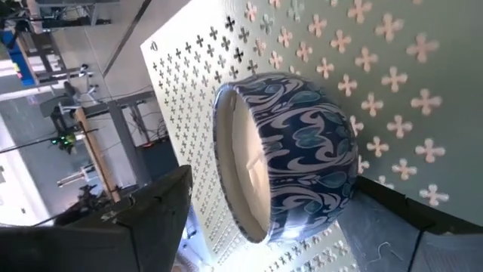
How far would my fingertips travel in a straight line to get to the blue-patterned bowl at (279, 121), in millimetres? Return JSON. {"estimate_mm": 40}
